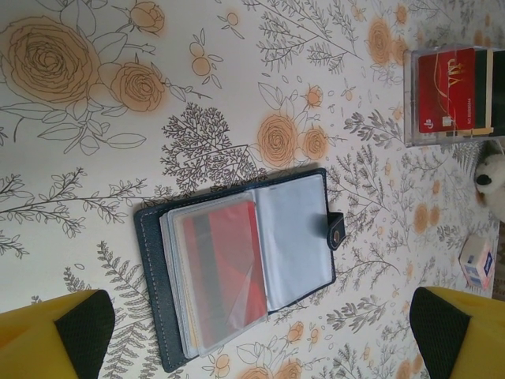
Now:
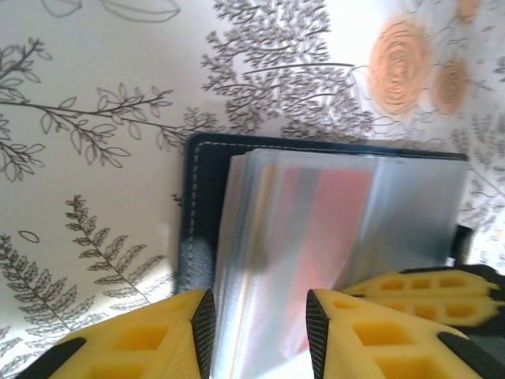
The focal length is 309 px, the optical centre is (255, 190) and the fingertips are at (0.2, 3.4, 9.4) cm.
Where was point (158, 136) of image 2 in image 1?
[141, 203]
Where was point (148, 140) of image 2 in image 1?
[136, 206]
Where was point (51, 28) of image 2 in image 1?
[86, 160]
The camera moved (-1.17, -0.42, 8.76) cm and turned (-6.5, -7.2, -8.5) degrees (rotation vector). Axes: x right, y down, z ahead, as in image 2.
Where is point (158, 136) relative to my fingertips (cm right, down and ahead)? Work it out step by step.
In image 1: (141, 203)
Lens distortion: small
Corrected for the turn = (141, 203) rotated by (6.5, 7.2, 8.5) degrees = (185, 155)
Parallax in x = 185 - 158 = 27 px
Pixels from centre = 185 - 255 = -70 px
Depth = (focal length * move right - pixels from centre * move ahead) / parallax = (309 * (-1.17) - (-70) * 8.76) / 27 = (-361.53 - (-613.2)) / 27 = 251.67 / 27 = 9.3 cm
Right of the camera = (x - centre x) * depth / focal length = (158 - 255) * 9.3 / 309 = -2.9 cm
Down from the camera = (y - centre y) * depth / focal length = (136 - 190) * 9.3 / 309 = -1.6 cm
Offset = (right, down, depth) - fingertips = (-2.9, -1.6, 9.3) - (0.2, 3.4, 9.4) = (-3.1, -5.0, -0.1) cm
If I closed now, would that point be between the fingertips? no
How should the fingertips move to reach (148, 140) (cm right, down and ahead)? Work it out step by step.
In image 1: (136, 206)
Lens distortion: small
Corrected for the turn = (136, 206) rotated by (6.5, 7.2, 8.5) degrees = (180, 157)
Parallax in x = 180 - 148 = 32 px
Pixels from centre = 180 - 255 = -75 px
Depth = (focal length * move right - pixels from centre * move ahead) / parallax = (309 * (-1.17) - (-75) * 8.76) / 32 = (-361.53 - (-657)) / 32 = 295.47 / 32 = 9.2 cm
Right of the camera = (x - centre x) * depth / focal length = (148 - 255) * 9.2 / 309 = -3.2 cm
Down from the camera = (y - centre y) * depth / focal length = (140 - 190) * 9.2 / 309 = -1.5 cm
Offset = (right, down, depth) - fingertips = (-3.2, -1.5, 9.2) - (0.2, 3.4, 9.4) = (-3.4, -4.9, -0.2) cm
If I closed now, would that point be between the fingertips? no
